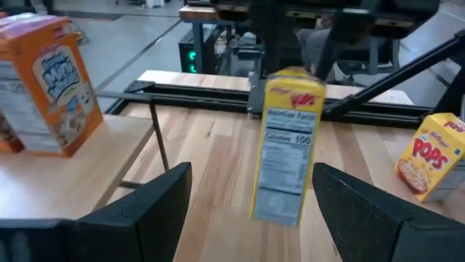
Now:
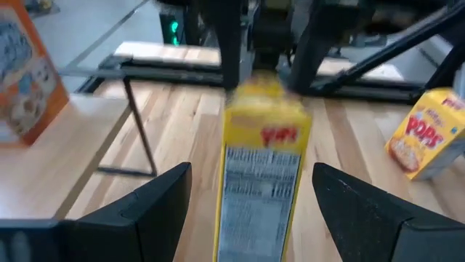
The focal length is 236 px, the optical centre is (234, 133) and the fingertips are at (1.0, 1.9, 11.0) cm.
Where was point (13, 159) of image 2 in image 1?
[57, 167]
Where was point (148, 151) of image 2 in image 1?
[166, 168]
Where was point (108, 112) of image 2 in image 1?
[135, 130]
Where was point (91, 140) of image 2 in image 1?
[121, 152]
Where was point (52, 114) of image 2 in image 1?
[90, 130]
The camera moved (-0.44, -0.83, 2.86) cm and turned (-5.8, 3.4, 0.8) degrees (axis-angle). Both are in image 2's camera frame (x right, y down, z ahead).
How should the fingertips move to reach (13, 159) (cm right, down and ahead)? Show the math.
In image 1: (57, 167)
Lens distortion: small
Without the rotation = (57, 167) rotated by (5.8, -3.4, -0.8) degrees = (36, 147)
Parallax in x = 36 − 13 = 23 px
Pixels from centre = 36 − 234 = -198 px
Depth = (focal length × move right − pixels from centre × move ahead) / parallax = (236 × (-0.44) − (-198) × 2.86) / 23 = (-103.84 − (-566.28)) / 23 = 462.44 / 23 = 20.1 cm
Right of the camera ≈ -19.0 cm
Down from the camera ≈ 2.3 cm
Offset = (right, down, depth) − fingertips = (-19.0, 2.3, 20.1) − (1.0, 1.9, 11.0) = (-20.0, 0.4, 9.1) cm
Between the fingers? no
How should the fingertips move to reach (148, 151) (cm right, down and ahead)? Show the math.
In image 1: (166, 168)
Lens distortion: small
Without the rotation = (166, 168) rotated by (5.8, -3.4, -0.8) degrees = (152, 145)
Parallax in y = 145 − 151 = -6 px, too small to triangulate
Depth ≈ 32.0 cm
Right of the camera = (x − centre x) × depth / focal length = (148 − 234) × 32.0 / 236 = -11.7 cm
Down from the camera = (y − centre y) × depth / focal length = (151 − 133) × 32.0 / 236 = 2.4 cm
Offset = (right, down, depth) − fingertips = (-11.7, 2.4, 32.0) − (1.0, 1.9, 11.0) = (-12.7, 0.5, 21.0) cm
Between the fingers? no
